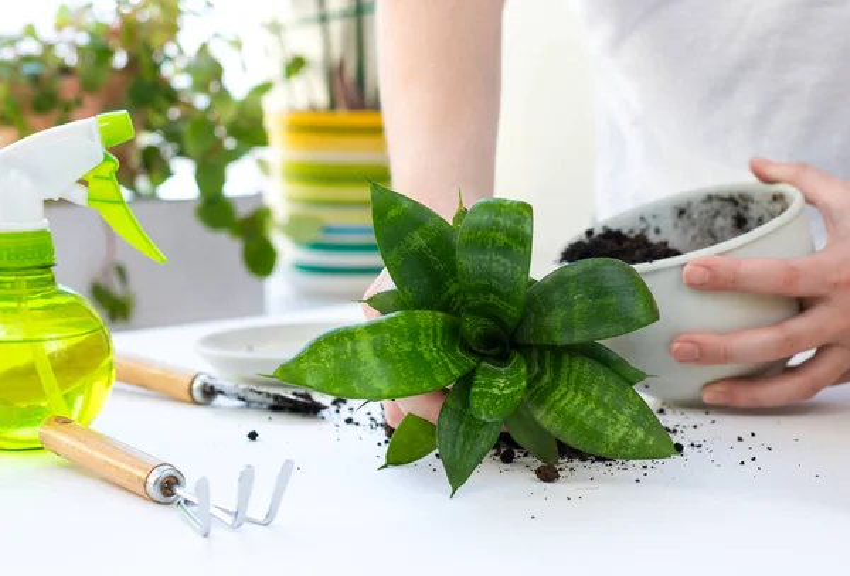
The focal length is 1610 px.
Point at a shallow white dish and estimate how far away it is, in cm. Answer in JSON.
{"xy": [258, 347], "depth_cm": 103.2}
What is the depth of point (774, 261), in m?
0.867
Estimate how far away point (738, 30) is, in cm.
108.9
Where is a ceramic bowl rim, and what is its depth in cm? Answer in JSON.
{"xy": [727, 244], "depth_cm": 86.6}
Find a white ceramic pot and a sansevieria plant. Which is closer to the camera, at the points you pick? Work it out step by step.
White ceramic pot: at (710, 307), depth ~ 87.3 cm
Sansevieria plant: at (489, 343), depth ~ 78.6 cm
Depths: 78.6 < 87.3
Answer: sansevieria plant
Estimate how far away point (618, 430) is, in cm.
76.0
